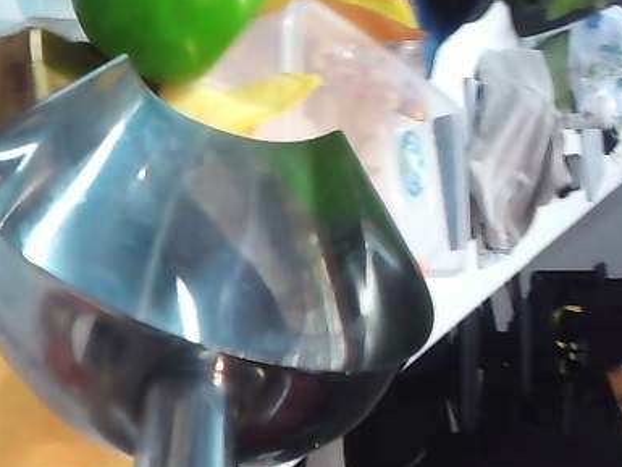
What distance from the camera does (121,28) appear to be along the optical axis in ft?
0.938

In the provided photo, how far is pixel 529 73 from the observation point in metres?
1.011

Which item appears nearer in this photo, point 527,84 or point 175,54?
point 175,54

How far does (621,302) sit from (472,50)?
2.188 m

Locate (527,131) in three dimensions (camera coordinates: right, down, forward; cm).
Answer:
(28.1, -13.3, 99.1)

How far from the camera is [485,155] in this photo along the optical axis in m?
0.976

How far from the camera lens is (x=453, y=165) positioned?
914 mm

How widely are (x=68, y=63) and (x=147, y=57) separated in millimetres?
33

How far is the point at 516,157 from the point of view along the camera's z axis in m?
0.996

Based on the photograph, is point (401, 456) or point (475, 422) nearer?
point (475, 422)

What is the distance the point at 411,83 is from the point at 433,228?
0.302 m

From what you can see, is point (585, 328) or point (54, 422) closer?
point (54, 422)

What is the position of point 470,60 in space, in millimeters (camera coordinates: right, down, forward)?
(216, -236, 1024)

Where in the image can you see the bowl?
(199,278)

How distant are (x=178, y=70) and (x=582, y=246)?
11.075ft

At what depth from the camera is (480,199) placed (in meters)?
0.971

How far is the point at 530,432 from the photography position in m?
1.684

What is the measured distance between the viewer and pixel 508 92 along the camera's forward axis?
996 millimetres
